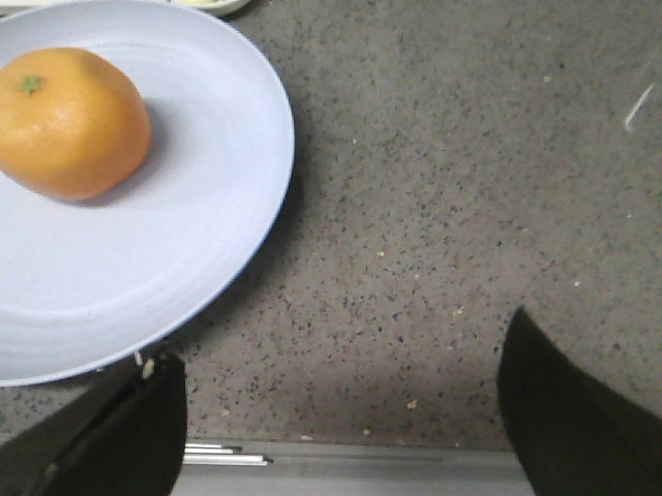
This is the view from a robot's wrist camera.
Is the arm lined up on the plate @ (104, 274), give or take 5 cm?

no

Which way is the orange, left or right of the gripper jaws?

Confirmed: left.

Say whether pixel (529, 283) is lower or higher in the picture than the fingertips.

In the picture, pixel (529, 283) appears higher than the fingertips.

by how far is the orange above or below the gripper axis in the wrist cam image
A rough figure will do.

You need 4 cm up.

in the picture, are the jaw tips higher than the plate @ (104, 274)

No.

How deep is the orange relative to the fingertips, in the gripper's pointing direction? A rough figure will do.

It's 13 cm.

